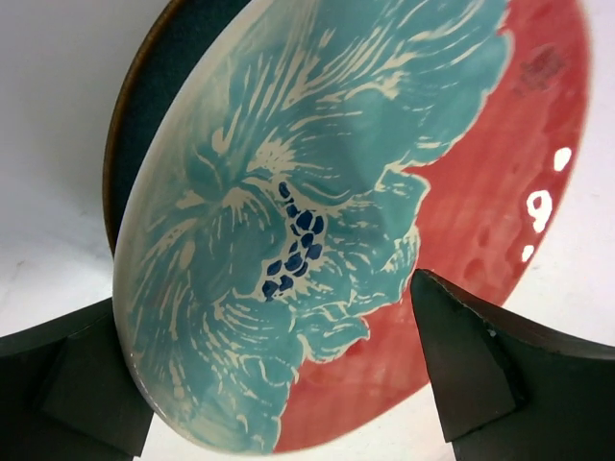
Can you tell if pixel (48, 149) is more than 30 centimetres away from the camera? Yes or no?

no

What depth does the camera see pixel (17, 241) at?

13.8 centimetres

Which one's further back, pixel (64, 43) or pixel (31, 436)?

pixel (64, 43)

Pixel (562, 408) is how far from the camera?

6.1 centimetres

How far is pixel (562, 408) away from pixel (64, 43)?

15.5 centimetres

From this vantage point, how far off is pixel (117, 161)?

12.8 centimetres

